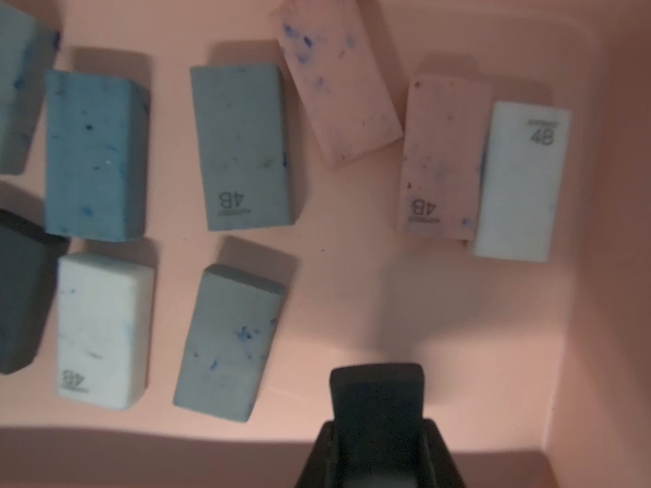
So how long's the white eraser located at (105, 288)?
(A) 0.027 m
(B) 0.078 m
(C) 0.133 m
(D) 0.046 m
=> D
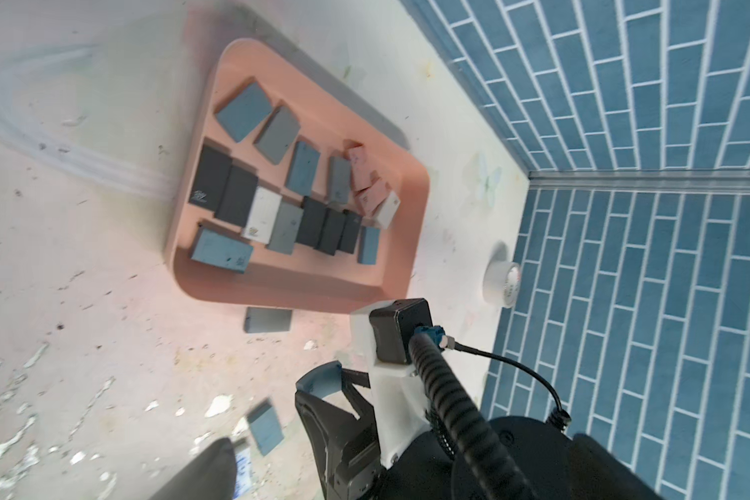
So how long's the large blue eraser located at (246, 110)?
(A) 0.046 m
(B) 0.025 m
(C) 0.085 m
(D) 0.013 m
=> A
